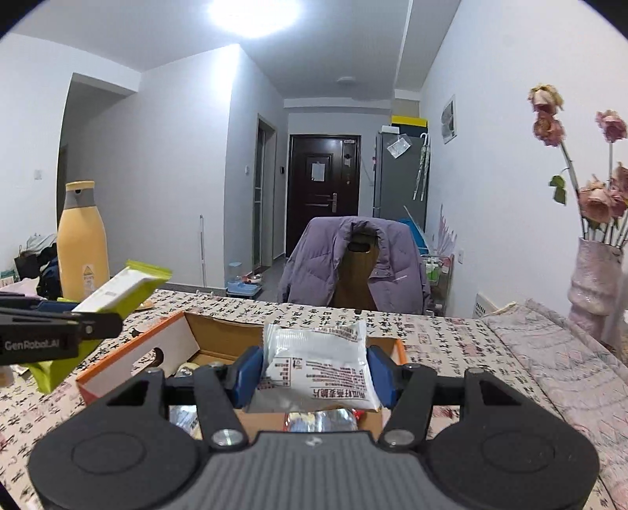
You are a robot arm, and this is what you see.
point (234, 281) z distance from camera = 2.9 m
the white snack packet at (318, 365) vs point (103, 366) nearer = the white snack packet at (318, 365)
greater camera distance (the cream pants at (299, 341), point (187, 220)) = no cream pants in view
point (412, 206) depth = 2.8 m
